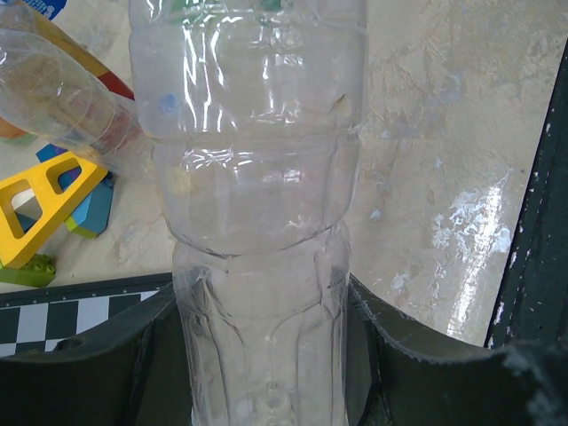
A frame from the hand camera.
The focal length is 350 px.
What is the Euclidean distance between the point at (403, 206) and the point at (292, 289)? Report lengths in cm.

Just about 23.7 cm.

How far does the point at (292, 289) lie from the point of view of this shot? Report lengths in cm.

It's 8.6 cm away.

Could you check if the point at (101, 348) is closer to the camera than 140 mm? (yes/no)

Yes

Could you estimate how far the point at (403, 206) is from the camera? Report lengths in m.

Roughly 0.300 m from the viewpoint.

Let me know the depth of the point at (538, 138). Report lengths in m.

About 0.285 m.

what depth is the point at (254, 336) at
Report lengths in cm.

Maybe 8.7 cm.

